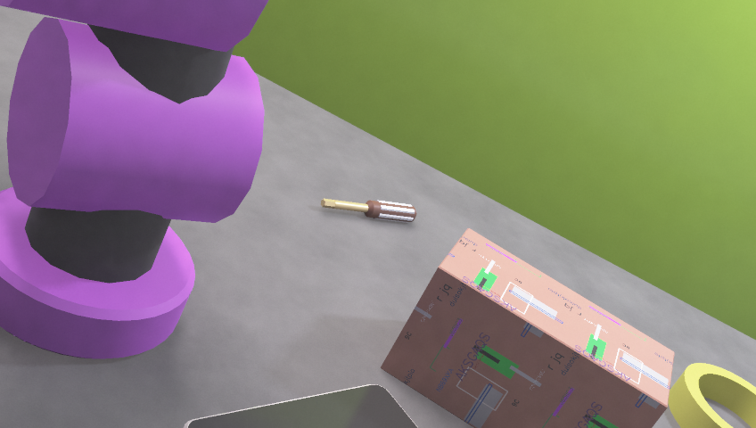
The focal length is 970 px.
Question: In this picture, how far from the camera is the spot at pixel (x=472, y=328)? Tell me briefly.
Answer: 59.3 centimetres.

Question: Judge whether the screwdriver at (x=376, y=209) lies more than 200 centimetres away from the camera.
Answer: No.

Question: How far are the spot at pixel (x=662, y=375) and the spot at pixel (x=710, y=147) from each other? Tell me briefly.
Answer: It's about 56.1 centimetres.

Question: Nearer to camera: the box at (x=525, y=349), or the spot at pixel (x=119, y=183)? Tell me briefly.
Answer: Closer: the spot at pixel (x=119, y=183)

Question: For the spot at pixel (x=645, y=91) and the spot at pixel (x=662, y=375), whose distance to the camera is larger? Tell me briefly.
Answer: That's the spot at pixel (x=645, y=91).

